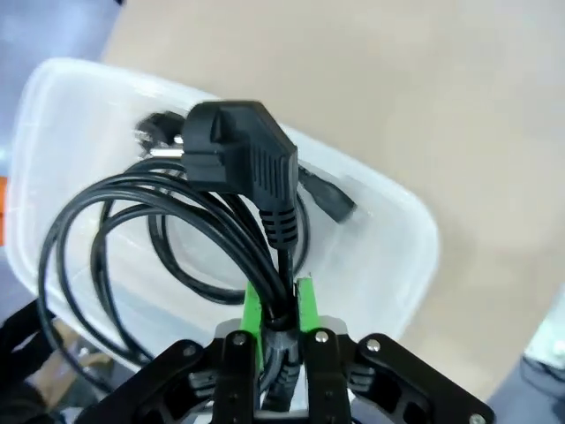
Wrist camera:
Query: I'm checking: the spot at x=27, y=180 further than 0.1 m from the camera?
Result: yes
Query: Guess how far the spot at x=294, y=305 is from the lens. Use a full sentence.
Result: Relative to the camera, the spot at x=294, y=305 sits at a depth of 0.134 m.
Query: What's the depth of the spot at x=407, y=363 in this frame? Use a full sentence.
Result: The estimated depth of the spot at x=407, y=363 from the camera is 0.089 m.
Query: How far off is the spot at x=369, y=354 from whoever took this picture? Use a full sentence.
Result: The z-distance from the camera to the spot at x=369, y=354 is 0.096 m.
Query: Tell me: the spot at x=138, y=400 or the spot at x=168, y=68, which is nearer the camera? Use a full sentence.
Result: Comparing how far the spot at x=138, y=400 and the spot at x=168, y=68 are from the camera, the nearer is the spot at x=138, y=400.
